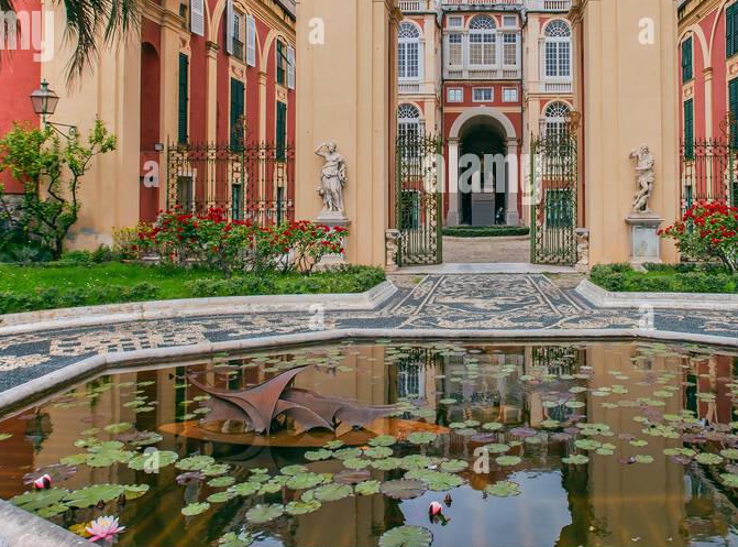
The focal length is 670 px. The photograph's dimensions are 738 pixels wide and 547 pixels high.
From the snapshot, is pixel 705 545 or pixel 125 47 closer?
pixel 705 545

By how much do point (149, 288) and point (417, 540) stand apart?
7.82m

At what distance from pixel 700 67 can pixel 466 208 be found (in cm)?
1826

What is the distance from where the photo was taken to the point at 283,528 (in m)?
2.76

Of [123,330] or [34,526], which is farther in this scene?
[123,330]

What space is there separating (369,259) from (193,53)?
925 centimetres

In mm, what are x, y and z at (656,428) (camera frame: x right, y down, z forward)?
(1659, 892, 3717)

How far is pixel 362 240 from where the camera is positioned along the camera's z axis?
44.5ft

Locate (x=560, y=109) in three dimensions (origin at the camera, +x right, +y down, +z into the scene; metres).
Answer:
(10.57, -9.02, 35.26)

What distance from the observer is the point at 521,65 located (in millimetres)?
36232

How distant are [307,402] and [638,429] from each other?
194 centimetres

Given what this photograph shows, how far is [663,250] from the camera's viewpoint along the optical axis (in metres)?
12.3

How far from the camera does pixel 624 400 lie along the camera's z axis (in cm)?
436

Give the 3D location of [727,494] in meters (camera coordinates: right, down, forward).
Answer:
(1.56, 0.96, 2.77)

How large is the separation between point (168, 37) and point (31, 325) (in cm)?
1037

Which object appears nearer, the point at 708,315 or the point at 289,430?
the point at 289,430

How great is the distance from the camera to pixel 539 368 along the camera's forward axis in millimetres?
5438

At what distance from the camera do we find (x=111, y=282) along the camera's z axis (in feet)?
34.5

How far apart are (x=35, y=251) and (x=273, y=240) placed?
5315mm

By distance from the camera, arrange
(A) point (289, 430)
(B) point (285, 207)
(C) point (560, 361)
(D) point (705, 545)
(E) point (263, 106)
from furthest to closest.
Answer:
(E) point (263, 106) > (B) point (285, 207) > (C) point (560, 361) > (A) point (289, 430) > (D) point (705, 545)

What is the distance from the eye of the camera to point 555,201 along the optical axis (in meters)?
25.1

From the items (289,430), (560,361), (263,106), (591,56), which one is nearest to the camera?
(289,430)

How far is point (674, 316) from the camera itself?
26.3 ft
